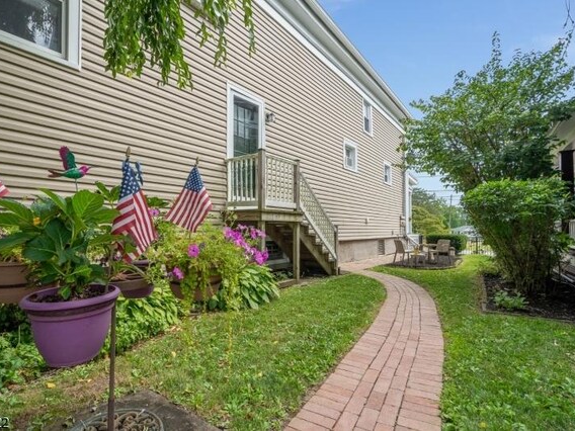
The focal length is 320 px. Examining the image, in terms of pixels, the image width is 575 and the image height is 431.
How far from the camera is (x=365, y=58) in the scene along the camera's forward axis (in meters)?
12.1

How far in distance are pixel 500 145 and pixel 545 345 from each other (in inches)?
234

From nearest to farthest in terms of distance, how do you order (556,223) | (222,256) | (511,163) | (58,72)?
(222,256), (58,72), (556,223), (511,163)

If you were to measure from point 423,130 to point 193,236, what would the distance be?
27.2ft

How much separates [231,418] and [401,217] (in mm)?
16565

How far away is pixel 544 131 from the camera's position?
7230mm

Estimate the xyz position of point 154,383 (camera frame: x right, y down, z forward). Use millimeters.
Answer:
(-1111, 1404, 2611)

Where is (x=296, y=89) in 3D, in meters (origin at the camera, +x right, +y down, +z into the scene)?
(0.23, -3.55, 8.97)

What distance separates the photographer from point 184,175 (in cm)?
584

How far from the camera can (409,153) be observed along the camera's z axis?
9.51 meters

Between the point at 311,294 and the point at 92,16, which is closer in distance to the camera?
the point at 92,16

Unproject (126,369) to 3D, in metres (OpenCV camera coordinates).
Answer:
(-1.48, 1.41, 2.86)

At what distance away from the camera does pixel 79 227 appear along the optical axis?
1.41 meters

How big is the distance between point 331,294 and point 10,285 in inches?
194

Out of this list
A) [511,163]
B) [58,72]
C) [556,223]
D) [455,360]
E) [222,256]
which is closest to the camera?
[222,256]

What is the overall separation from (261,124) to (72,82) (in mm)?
4058

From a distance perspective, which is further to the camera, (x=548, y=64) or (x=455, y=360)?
(x=548, y=64)

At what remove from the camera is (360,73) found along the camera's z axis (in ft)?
40.4

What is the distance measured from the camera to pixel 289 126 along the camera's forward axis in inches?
339

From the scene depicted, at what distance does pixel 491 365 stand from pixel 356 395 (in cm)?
148

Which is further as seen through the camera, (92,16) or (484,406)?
(92,16)

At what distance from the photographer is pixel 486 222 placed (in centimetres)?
597

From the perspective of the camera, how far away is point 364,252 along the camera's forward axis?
12.9 m
